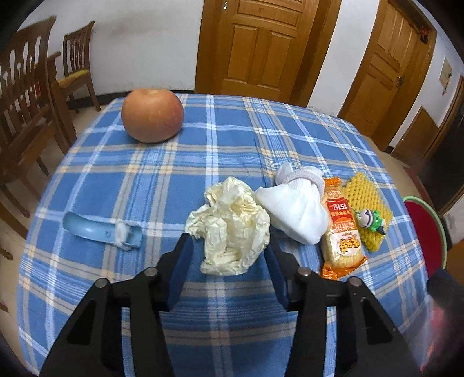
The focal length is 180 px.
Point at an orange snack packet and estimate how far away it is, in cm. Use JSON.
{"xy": [342, 232], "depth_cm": 12.9}
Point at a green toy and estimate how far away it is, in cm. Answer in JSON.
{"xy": [371, 217], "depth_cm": 13.8}
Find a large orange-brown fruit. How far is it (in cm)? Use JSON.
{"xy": [152, 116], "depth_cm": 16.1}
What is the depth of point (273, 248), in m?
0.098
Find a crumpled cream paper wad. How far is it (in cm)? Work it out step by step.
Location: (232, 229)
Edge pixels: (204, 241), (265, 210)
Size in the image = √((265 - 204)² + (241 - 210)²) = 68 px
True size ≈ 4.0 cm
Depth = focal length · true size / size in the image = 180 · 4.0 / 68 = 10.6 cm
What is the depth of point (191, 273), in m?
0.118
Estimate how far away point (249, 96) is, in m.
1.527
